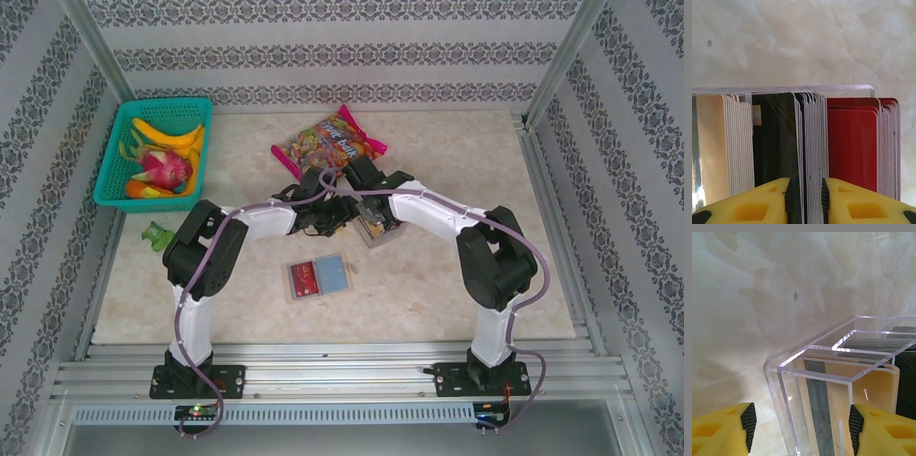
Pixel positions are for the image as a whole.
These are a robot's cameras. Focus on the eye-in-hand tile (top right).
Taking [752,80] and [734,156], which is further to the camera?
[752,80]

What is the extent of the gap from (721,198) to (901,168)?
0.588ft

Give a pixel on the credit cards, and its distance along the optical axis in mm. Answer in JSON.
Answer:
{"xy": [851, 143], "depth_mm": 100}

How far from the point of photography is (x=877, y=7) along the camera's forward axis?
0.193 metres

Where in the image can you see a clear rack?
(763, 90)

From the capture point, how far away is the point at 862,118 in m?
0.097

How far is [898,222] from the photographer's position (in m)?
0.059

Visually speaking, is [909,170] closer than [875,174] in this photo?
No

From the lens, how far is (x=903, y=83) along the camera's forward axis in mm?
210

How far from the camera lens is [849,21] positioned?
183 millimetres

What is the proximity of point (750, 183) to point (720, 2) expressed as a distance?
121 millimetres

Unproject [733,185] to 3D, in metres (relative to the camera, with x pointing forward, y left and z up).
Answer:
(0.096, 0.032, -0.033)

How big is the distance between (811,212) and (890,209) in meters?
0.046

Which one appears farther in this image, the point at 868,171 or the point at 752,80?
the point at 752,80

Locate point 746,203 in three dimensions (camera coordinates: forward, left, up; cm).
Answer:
(7.2, 1.9, -3.0)

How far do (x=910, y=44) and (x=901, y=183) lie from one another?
0.460ft

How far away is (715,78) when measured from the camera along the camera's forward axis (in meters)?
0.147

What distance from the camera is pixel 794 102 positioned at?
0.091 m

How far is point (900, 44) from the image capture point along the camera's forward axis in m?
0.205
